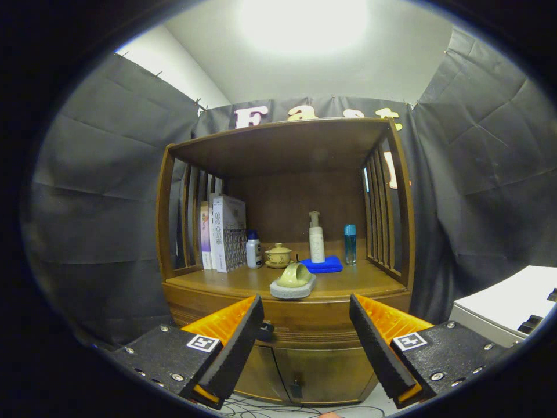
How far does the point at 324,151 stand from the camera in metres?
0.511

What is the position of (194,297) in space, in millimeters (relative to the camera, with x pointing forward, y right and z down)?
(350, -194, 218)

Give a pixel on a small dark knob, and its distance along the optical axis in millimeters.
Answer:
[266, 331], 285 millimeters

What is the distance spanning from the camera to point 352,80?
66.29 inches

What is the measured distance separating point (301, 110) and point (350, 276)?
157.5cm

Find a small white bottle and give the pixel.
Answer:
(253, 250)

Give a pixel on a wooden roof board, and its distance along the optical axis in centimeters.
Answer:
(288, 145), 47.6 centimeters

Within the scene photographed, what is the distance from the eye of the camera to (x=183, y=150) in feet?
1.474

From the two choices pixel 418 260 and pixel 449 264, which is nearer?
pixel 449 264

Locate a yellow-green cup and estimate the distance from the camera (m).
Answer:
(296, 274), 0.331 m

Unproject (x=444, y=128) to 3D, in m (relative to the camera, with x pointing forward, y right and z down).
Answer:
(0.749, 1.022, -0.622)

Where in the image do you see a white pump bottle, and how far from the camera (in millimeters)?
[316, 238], 584 millimeters

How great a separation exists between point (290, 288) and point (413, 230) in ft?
0.799

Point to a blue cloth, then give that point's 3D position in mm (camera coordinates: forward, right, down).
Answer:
(323, 265), at (483, 119, 176)

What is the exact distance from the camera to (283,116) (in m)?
1.467

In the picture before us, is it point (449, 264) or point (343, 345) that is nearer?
point (343, 345)

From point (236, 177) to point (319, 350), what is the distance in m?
0.716

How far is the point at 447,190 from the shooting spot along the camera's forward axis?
764 millimetres

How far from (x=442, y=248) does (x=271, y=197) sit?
102.5 cm

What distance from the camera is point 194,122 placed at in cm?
135.2

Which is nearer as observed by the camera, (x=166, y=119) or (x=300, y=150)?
(x=300, y=150)

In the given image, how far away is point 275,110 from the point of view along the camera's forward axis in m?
1.491

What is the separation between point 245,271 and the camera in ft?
1.754
